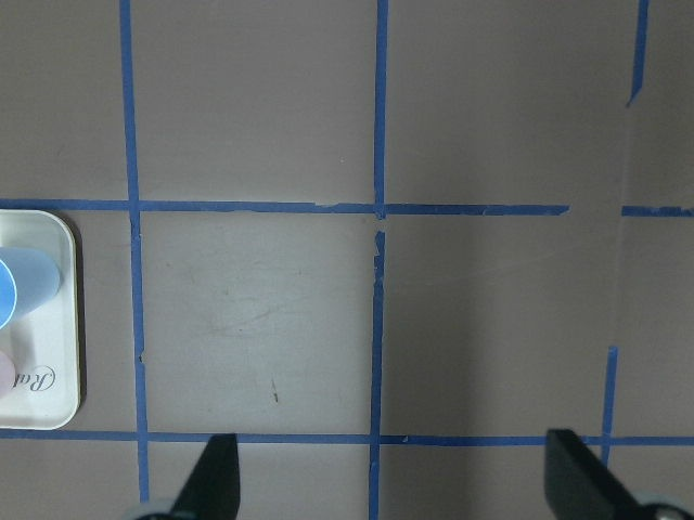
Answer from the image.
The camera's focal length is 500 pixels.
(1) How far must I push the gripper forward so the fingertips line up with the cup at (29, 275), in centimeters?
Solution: Roughly 28.1 cm.
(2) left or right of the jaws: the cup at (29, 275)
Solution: Left.
